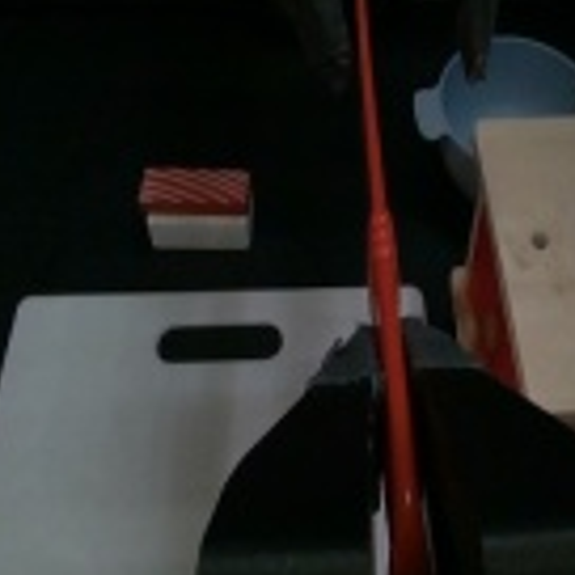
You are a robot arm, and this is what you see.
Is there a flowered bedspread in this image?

Nope

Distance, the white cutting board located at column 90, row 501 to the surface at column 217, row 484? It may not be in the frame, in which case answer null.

In the real scene, the white cutting board located at column 90, row 501 and the surface at column 217, row 484 are separated by 2.8 inches, point to point.

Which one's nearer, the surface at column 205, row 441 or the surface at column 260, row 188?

Of the surface at column 205, row 441 and the surface at column 260, row 188, the shallower in depth is the surface at column 205, row 441.

